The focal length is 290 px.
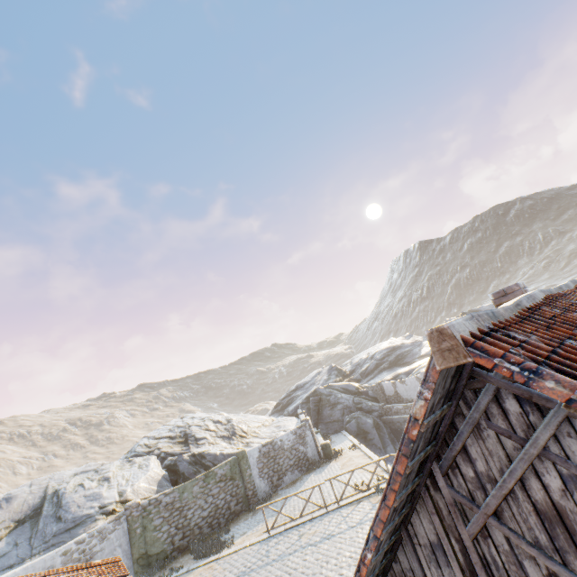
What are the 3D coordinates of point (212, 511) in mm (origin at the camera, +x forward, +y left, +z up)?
(16562, 4374, -12810)

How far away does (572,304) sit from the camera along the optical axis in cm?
408

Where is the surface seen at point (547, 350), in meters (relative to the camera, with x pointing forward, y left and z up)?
(2.30, -2.07, -0.49)

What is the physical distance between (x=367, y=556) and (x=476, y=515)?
123 cm

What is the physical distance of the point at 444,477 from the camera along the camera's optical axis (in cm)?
307

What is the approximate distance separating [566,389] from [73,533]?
67.4 feet

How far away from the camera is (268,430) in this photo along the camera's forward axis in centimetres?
2875

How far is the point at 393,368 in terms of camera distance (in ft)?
126

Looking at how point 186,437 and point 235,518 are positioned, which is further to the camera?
point 186,437

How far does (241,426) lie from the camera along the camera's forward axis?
91.8 ft

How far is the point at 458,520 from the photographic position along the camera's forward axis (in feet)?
9.73

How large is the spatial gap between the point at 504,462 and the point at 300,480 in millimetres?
20331

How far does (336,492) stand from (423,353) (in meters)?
27.5

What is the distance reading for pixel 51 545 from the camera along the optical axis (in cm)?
1344

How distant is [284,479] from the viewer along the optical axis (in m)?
19.6

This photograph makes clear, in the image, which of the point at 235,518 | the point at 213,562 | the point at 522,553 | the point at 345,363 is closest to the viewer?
the point at 522,553

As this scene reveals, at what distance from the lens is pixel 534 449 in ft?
8.01

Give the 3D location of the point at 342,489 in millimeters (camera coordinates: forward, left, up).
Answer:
(15688, -2917, -10908)

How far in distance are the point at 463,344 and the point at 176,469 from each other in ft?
76.1

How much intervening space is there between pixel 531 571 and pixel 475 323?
2240 mm

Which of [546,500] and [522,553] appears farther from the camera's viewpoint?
[522,553]

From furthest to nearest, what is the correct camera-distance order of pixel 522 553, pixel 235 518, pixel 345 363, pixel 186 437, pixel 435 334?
pixel 345 363, pixel 186 437, pixel 235 518, pixel 522 553, pixel 435 334

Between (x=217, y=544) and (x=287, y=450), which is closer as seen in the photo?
(x=217, y=544)
